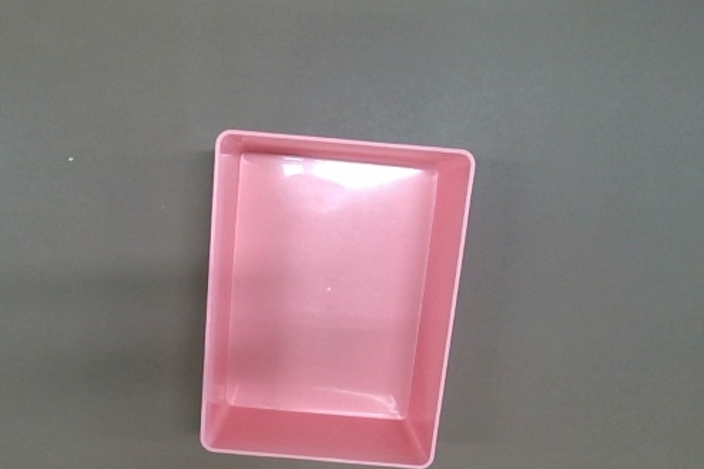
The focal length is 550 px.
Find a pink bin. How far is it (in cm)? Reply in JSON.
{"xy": [215, 300], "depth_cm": 56.4}
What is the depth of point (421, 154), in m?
0.528
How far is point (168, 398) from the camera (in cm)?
66.4
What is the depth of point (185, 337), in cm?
64.8
